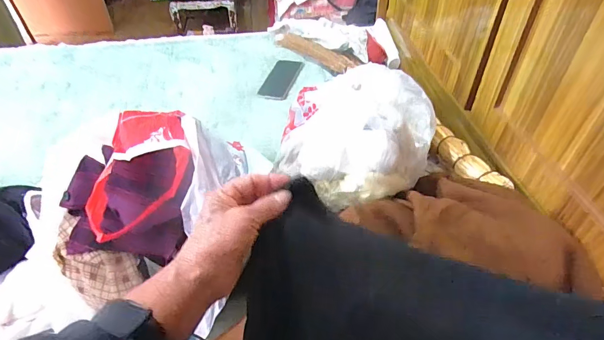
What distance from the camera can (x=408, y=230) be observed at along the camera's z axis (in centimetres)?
48.8

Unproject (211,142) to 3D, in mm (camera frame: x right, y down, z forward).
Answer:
(-123, -37, 504)

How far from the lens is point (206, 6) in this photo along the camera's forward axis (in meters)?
2.461

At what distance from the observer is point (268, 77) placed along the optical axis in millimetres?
995

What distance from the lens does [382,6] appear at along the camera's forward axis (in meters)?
1.129

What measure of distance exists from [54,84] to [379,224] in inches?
39.03

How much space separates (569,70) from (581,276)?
0.906 ft

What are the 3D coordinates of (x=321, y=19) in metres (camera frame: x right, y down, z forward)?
(0.059, -0.442, 1.096)

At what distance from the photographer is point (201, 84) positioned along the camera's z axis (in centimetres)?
97.9

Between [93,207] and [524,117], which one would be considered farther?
[524,117]

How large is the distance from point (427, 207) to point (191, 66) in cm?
81.0

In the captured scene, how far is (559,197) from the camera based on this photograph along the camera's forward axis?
21.24 inches

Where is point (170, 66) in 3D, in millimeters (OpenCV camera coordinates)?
(-375, -293, 1060)

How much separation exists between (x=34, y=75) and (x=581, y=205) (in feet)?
4.308

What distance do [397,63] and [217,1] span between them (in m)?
1.806

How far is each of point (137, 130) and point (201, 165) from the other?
93 mm

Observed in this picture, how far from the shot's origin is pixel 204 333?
449 millimetres

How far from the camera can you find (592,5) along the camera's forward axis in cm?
45.9

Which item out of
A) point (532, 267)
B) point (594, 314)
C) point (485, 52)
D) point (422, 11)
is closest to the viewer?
point (594, 314)

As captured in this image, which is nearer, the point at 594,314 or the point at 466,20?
the point at 594,314

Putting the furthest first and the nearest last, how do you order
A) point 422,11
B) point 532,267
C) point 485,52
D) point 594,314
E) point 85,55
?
1. point 85,55
2. point 422,11
3. point 485,52
4. point 532,267
5. point 594,314

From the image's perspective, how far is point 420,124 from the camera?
60.8 cm

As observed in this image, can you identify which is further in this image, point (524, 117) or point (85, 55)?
point (85, 55)
